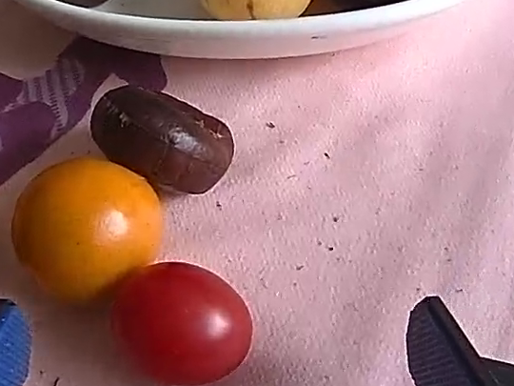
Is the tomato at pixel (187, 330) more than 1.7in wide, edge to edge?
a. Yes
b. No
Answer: b.
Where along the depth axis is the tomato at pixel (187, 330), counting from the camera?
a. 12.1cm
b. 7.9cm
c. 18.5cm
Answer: a.
